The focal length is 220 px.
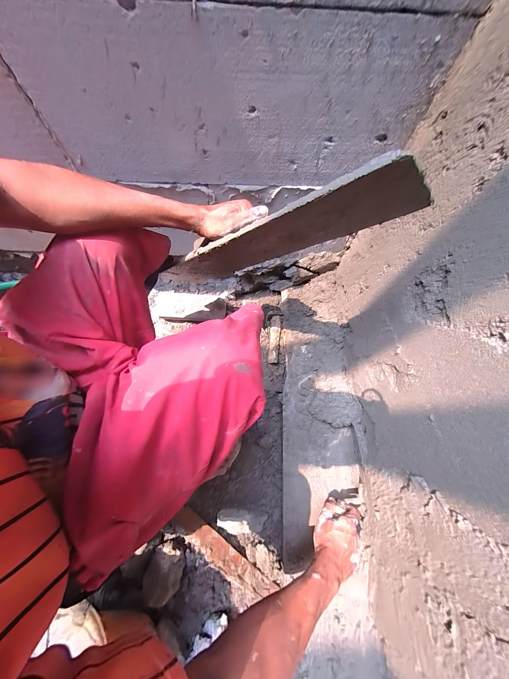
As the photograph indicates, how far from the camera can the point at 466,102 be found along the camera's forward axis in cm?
28.1

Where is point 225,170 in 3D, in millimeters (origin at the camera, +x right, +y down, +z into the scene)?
(-56, -325, 419)

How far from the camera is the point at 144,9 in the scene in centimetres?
25.7

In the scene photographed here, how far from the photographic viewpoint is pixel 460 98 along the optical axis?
288mm

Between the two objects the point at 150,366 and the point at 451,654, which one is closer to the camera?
the point at 150,366

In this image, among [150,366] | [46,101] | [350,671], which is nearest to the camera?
[150,366]

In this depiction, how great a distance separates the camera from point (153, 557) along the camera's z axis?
46.7cm

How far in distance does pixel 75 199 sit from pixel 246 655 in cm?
56.1

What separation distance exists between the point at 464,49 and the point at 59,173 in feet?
1.759

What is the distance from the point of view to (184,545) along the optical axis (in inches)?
19.46

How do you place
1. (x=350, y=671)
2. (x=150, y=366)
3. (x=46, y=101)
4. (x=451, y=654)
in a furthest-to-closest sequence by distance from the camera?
(x=350, y=671) → (x=46, y=101) → (x=451, y=654) → (x=150, y=366)

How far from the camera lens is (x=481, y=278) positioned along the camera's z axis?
256 millimetres

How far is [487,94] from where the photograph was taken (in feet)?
0.842

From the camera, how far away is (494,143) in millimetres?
245

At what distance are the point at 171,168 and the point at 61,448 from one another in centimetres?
48.9

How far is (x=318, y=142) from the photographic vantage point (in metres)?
0.376

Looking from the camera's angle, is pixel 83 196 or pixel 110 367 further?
pixel 110 367

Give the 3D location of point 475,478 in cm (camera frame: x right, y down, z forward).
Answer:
(26.0, 16.3, 25.5)

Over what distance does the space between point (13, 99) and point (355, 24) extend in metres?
0.488

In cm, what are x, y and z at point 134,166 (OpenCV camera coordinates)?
(-22.4, -32.2, 40.4)

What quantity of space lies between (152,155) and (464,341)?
0.574 metres

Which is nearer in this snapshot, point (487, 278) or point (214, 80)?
point (487, 278)

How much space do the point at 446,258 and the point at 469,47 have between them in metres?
0.258
